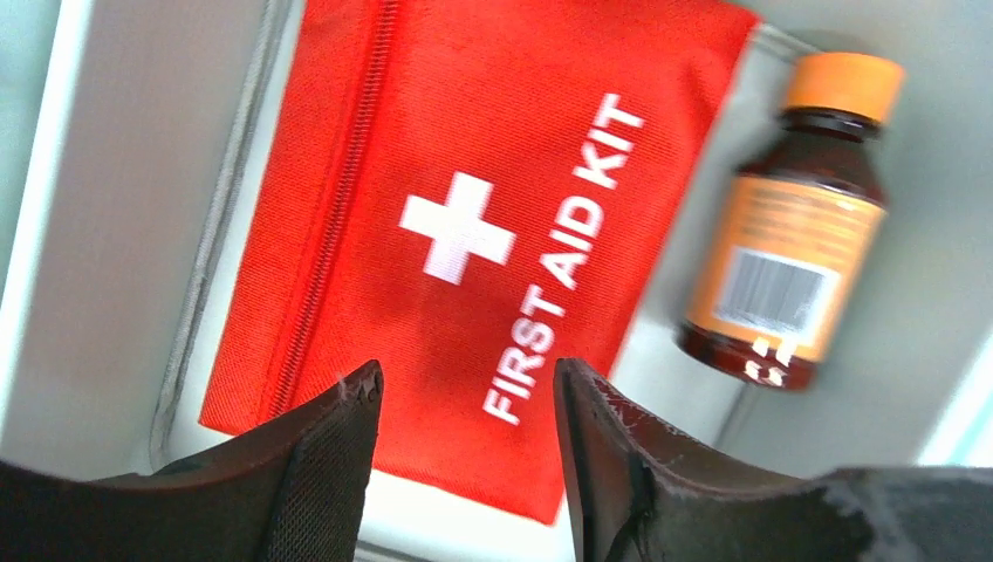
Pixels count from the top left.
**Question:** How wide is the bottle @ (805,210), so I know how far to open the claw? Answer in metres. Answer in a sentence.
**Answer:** The real width of the bottle @ (805,210) is roughly 0.041 m.

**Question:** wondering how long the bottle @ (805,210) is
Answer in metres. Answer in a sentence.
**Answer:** The real-world length of the bottle @ (805,210) comes to approximately 0.098 m.

